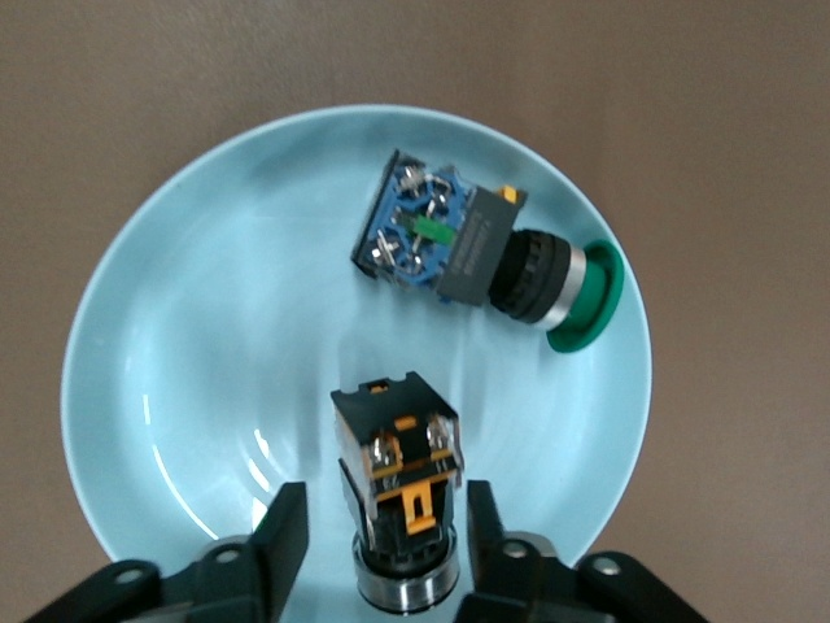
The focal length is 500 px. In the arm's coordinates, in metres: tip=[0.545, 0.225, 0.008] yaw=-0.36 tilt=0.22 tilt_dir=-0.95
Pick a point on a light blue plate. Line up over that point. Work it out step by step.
Light blue plate: at (228, 310)
Going straight down, the gripper lands at: (387, 507)
Offset right in the image: about -0.046 m
Offset up in the image: about 0.065 m
Image right, in the arm's axes = (cos(yaw), sin(yaw)) = (cos(-0.36), sin(-0.36)) = (0.936, -0.352)
Image up, in the arm's axes = (-sin(yaw), cos(yaw)) = (0.352, 0.936)
Move = offset right * image right + offset up * image up = -0.046 * (0.936, -0.352) + 0.065 * (0.352, 0.936) = (-0.020, 0.077) m
New position = tip + move = (0.545, 0.225) + (-0.020, 0.077) = (0.525, 0.302) m
Distance to move = sqrt((-0.020)^2 + 0.077^2) = 0.080 m
Lined up before the move (within 0.02 m)? 0.080 >= 0.02, so no
